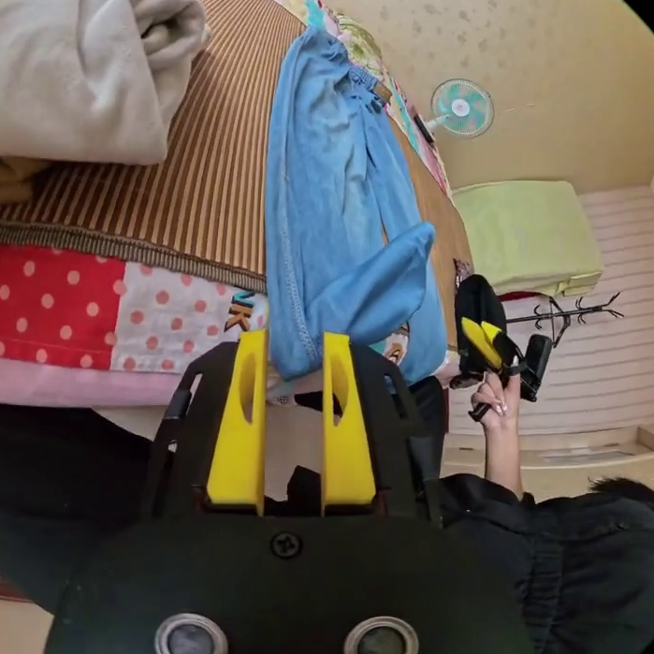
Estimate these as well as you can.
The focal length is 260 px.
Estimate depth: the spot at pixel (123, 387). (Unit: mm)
147 mm.
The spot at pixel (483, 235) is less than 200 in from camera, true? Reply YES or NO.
YES.
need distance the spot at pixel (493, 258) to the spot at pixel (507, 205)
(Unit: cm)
46.2 cm.
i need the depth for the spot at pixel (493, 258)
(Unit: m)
1.813 m.
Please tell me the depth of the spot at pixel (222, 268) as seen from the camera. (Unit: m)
0.190 m.
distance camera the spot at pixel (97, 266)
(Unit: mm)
121 mm.
